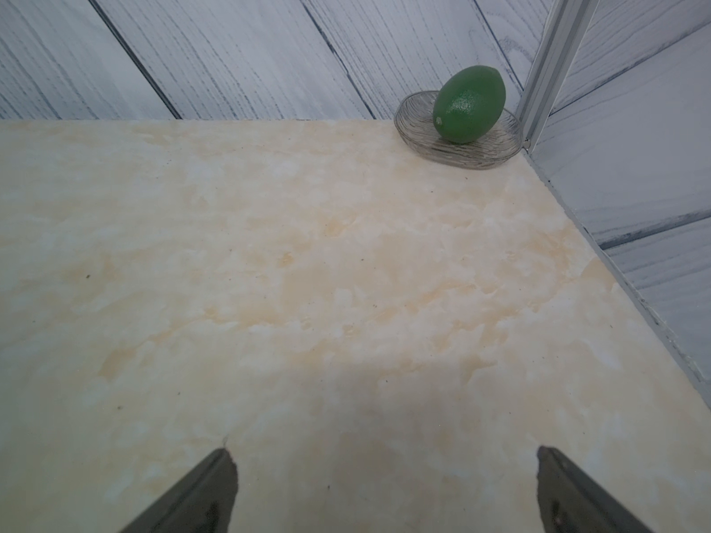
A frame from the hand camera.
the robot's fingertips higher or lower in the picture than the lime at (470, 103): Lower.
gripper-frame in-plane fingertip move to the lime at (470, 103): Right 7.4 centimeters and up 10.2 centimeters.
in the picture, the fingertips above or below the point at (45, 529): Above.
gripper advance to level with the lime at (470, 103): 26.9 centimeters.
